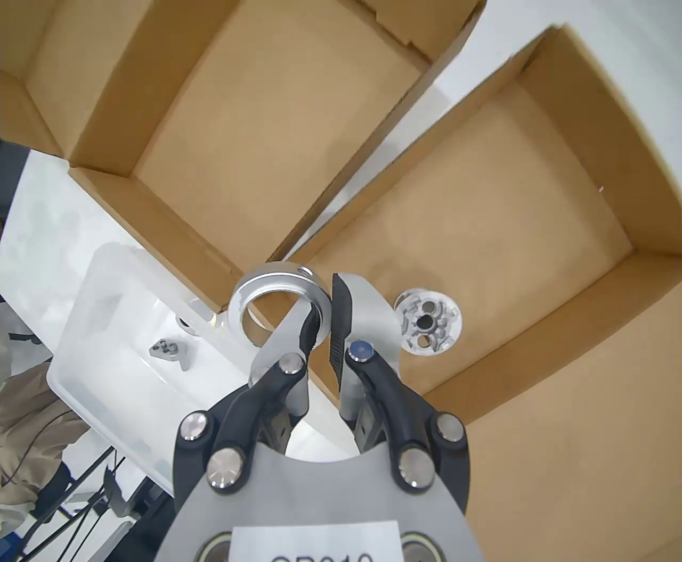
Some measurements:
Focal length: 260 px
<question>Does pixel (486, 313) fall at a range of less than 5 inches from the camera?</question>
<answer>nope</answer>
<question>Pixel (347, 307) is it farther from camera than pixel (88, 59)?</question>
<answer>nope</answer>
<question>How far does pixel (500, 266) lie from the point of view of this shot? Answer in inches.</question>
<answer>about 9.6 inches</answer>
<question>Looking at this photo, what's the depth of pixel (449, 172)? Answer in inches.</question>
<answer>about 9.3 inches</answer>
